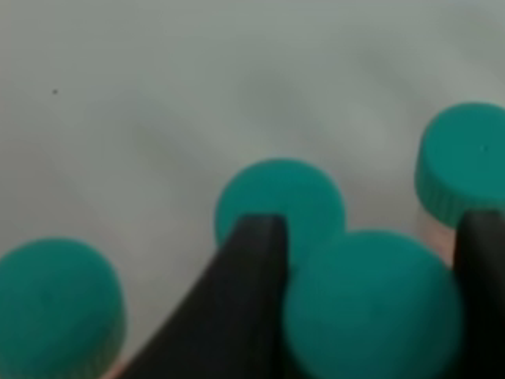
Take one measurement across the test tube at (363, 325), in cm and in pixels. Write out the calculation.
Real span ≈ 1.9 cm
Opposite edges: (283, 325), (461, 325)
Span in pixels = 461 − 283 = 178 px
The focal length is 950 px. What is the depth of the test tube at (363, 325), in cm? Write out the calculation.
Distance = focal length × real span ÷ span in pixels = 950 × 1.9 ÷ 178 = 10.1 cm
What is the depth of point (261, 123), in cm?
31.8
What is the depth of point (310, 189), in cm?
15.3
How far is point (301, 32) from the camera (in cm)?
34.7
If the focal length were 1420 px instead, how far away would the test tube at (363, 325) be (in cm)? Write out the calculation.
Distance = focal length × real span ÷ span in pixels = 1420 × 1.9 ÷ 178 = 15.2 cm
